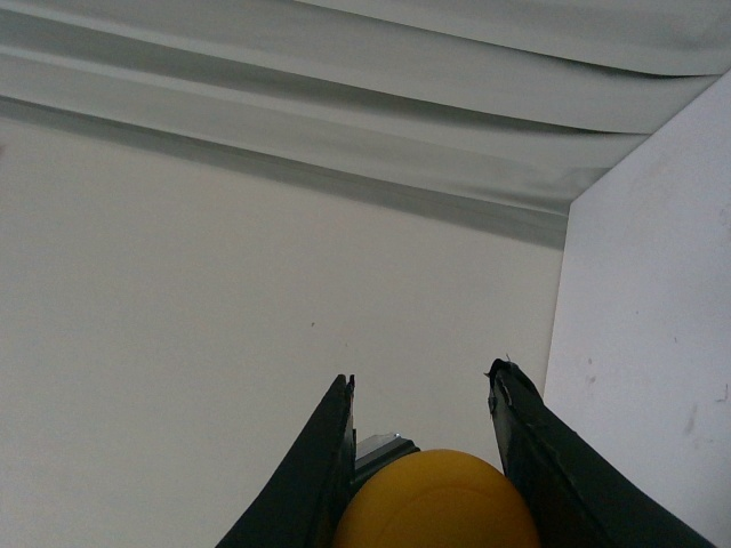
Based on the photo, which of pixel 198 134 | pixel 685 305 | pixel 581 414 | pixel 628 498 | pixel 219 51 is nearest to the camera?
pixel 628 498

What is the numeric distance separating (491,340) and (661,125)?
0.403 metres

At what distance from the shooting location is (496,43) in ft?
1.521

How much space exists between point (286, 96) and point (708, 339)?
1.858 feet

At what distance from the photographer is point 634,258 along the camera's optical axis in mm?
584

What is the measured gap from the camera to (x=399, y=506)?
0.070m

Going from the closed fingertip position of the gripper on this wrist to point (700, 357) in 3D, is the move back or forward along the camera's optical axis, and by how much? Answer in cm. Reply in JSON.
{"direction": "forward", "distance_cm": 33.2}

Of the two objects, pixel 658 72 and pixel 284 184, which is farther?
pixel 284 184

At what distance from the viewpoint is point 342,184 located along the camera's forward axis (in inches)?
32.84

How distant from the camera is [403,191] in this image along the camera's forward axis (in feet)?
2.732

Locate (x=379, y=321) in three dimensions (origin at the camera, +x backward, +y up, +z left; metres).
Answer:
(-0.792, -0.073, -0.023)

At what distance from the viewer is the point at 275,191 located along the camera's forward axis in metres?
0.830

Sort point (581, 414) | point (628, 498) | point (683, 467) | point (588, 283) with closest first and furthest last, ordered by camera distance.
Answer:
point (628, 498)
point (683, 467)
point (581, 414)
point (588, 283)

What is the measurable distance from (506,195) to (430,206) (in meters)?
0.136

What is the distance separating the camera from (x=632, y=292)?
0.572 metres

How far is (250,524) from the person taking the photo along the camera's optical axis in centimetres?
6.1

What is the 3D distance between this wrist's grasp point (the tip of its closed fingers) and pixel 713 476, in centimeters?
43.5

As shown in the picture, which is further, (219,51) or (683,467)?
(219,51)

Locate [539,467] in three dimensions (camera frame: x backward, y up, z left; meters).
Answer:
(-0.074, -0.031, -0.028)

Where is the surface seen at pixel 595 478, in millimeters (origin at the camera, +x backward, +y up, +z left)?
(-66, -29, -34)

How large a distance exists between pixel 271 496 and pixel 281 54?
21.95 inches

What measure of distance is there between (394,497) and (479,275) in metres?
0.761

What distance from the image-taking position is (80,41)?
59.1cm

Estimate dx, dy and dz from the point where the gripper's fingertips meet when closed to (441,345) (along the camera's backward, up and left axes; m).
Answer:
(-0.684, -0.091, -0.121)

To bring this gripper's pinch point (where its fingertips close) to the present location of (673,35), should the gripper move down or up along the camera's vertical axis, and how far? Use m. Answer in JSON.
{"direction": "up", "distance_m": 0.258}

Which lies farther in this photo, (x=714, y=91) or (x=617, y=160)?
(x=617, y=160)

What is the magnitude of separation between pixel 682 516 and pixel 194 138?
0.890 metres
